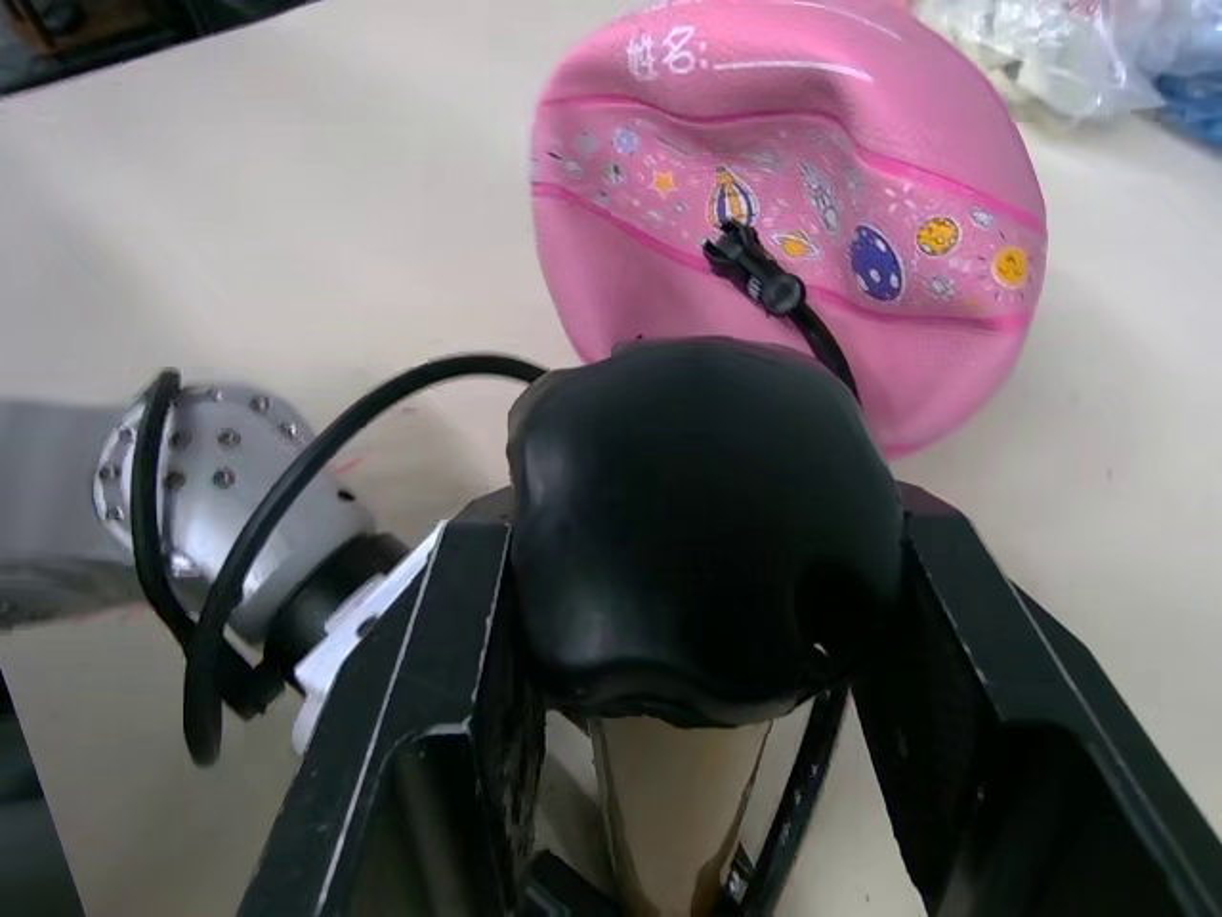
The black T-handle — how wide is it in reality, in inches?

1.5 inches

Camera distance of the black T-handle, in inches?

2.6 inches

